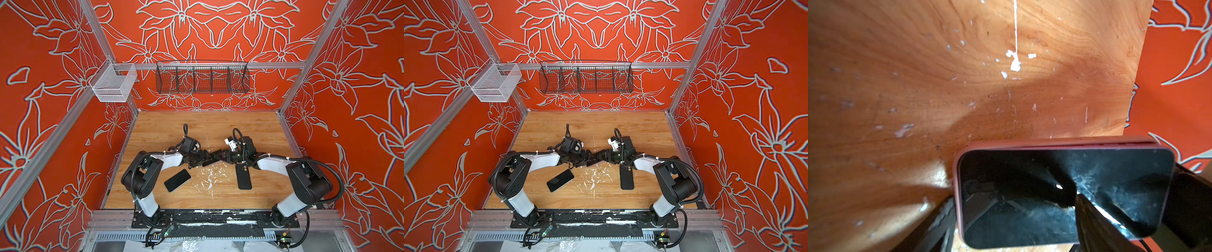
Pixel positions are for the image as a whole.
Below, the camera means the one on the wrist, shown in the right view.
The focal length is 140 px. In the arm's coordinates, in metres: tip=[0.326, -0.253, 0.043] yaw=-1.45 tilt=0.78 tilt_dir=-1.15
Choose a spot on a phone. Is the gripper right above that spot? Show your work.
Phone: at (1016, 174)
Going straight down, the gripper lands at: (1012, 203)
Error right in the picture: about 0.002 m
Error up in the picture: about 0.020 m
Picture right, in the arm's axes = (cos(yaw), sin(yaw)) = (cos(-1.45), sin(-1.45)) = (0.121, -0.993)
Picture up, in the arm's axes = (-sin(yaw), cos(yaw)) = (0.993, 0.121)
Move = error right * picture right + error up * picture up = 0.002 * (0.121, -0.993) + 0.020 * (0.993, 0.121) = (0.020, 0.000) m
Goal = tip + move = (0.326, -0.253) + (0.020, 0.000) = (0.346, -0.253) m
Length of the move = sqrt(0.020^2 + 0.000^2) = 0.02000 m
Lined up (within 0.02 m)? 0.02000 >= 0.02, so no
